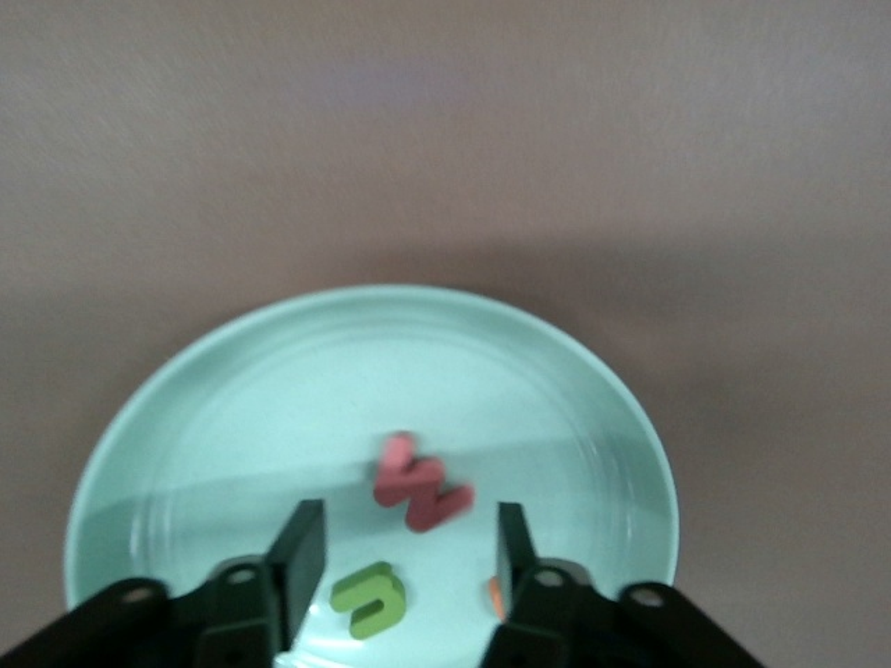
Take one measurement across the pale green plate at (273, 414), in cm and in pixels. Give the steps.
True size ≈ 18.0 cm
Opposite edges: (84, 477), (670, 477)
Size in pixels = 670 − 84 = 586 px
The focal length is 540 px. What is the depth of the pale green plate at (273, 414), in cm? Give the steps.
Depth = focal length × true size / size in pixels = 540 × 18.0 / 586 = 16.6 cm
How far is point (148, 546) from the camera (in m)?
0.179
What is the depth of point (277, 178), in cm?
16.6
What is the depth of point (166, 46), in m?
0.154
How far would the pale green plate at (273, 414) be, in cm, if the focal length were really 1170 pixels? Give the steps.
Depth = focal length × true size / size in pixels = 1170 × 18.0 / 586 = 35.9 cm
